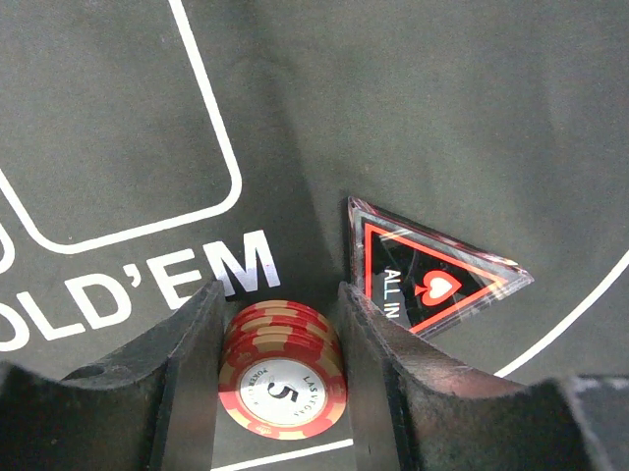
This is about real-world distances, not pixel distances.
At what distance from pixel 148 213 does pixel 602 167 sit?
14.8 cm

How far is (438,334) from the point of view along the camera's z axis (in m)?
0.168

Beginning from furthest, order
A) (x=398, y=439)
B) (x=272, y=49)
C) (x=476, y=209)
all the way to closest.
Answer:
(x=476, y=209)
(x=272, y=49)
(x=398, y=439)

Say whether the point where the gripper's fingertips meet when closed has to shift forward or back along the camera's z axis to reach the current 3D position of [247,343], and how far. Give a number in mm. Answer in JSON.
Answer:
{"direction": "back", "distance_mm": 18}

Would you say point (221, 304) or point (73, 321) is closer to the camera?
point (221, 304)

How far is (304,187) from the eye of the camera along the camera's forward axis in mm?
136

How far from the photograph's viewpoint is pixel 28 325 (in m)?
0.147

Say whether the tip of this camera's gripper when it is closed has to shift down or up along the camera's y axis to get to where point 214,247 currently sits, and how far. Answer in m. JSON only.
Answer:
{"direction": "up", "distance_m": 0.024}

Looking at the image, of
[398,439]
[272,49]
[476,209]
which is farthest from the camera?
[476,209]

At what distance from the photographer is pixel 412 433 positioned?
0.204 feet

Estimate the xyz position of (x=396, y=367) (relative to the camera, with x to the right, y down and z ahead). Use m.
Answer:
(0.015, 0.024, 0.079)

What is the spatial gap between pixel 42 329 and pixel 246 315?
7.7 cm

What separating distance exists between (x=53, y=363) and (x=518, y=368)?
0.188 meters

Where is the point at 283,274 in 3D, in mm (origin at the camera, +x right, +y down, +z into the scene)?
(-11, 14, 149)

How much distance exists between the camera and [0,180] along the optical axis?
12.3 centimetres

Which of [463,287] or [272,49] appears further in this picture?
[463,287]

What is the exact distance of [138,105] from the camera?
0.388 feet

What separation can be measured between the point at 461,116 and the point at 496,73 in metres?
0.015

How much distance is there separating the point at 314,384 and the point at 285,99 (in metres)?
0.086

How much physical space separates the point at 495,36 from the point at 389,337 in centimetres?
8.9

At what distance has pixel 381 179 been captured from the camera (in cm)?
13.7

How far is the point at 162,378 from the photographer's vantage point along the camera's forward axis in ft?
0.229

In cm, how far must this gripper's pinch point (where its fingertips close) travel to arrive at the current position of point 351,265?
3.0

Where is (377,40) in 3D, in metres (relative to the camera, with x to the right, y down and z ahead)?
(0.017, -0.053, 0.119)

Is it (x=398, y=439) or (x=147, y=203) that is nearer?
(x=398, y=439)

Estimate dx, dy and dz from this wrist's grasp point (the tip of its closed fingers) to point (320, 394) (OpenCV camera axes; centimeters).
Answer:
(1.3, 2.1, -1.5)

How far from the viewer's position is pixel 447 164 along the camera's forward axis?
0.451ft
